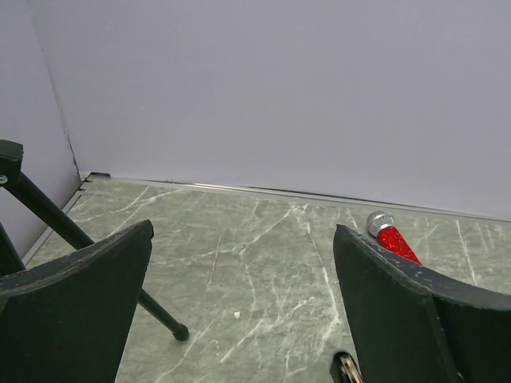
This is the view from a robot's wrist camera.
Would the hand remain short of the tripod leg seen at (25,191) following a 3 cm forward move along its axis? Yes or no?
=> Yes.
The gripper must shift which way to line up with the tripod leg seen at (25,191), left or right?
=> left
